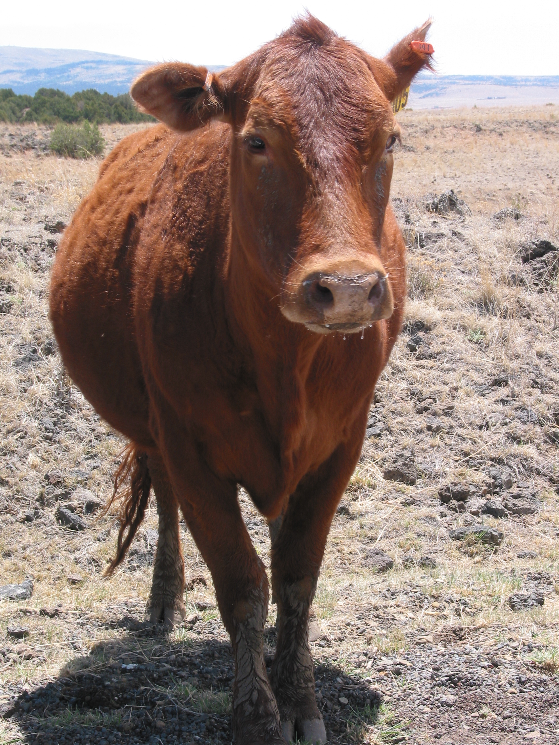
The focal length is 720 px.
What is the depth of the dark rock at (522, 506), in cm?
586.7
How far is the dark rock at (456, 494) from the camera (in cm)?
595.7
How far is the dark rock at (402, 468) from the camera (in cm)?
629.3
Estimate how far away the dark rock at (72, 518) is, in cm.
577.7
